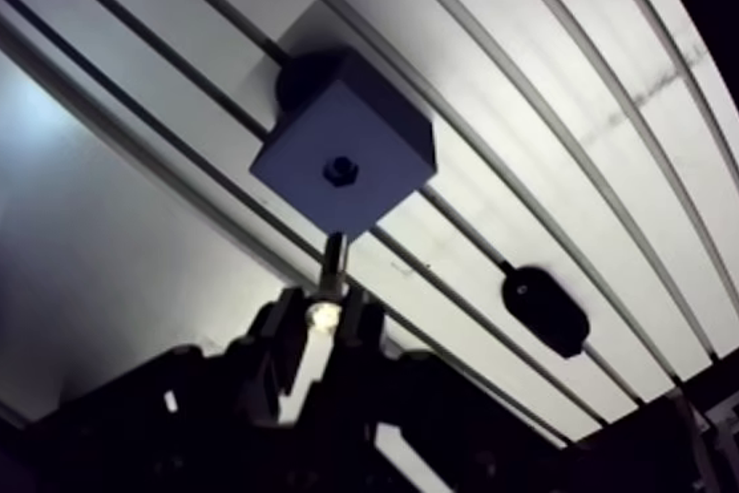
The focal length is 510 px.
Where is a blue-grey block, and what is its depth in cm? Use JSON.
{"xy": [351, 120], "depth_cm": 25.4}
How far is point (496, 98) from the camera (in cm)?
31.8
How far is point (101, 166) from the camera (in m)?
0.325
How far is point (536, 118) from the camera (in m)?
0.326
